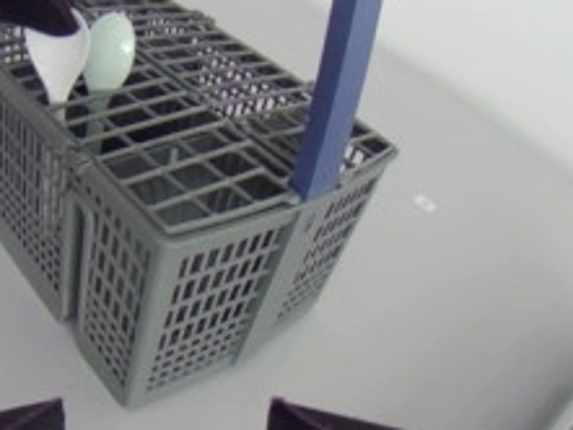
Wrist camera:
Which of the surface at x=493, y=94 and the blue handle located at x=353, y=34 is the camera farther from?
The surface at x=493, y=94

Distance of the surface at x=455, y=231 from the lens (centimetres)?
48.2 centimetres

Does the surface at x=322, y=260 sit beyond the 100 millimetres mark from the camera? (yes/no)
Yes

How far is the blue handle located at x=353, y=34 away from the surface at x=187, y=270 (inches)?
4.1 inches

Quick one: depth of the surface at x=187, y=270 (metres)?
0.217 metres

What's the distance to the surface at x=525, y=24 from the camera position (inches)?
25.6 inches

